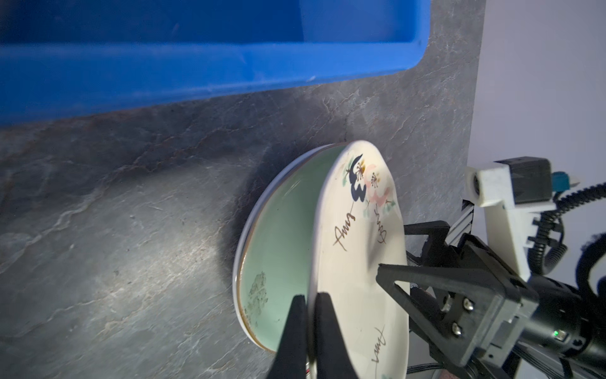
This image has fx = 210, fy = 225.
Input: Depth-wise, the point at 164,143 or the point at 170,361: which comes first?
Output: The point at 164,143
Input: Depth-wise, the point at 401,275 or the point at 442,186: which comes first?
Output: The point at 401,275
Input: Depth-wise, the point at 101,235 or the point at 351,75: which comes first?
Output: The point at 351,75
Input: Checking: how far is the point at 519,71 from my camera right now? No need to be exact.
Output: 367 millimetres
